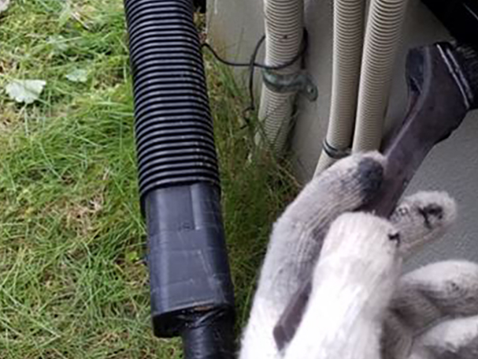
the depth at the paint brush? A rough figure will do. 65 centimetres
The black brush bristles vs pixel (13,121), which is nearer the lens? the black brush bristles
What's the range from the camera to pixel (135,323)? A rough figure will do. 96 centimetres
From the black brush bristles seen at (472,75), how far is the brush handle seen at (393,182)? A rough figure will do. 9 centimetres
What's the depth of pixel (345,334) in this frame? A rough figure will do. 57 centimetres
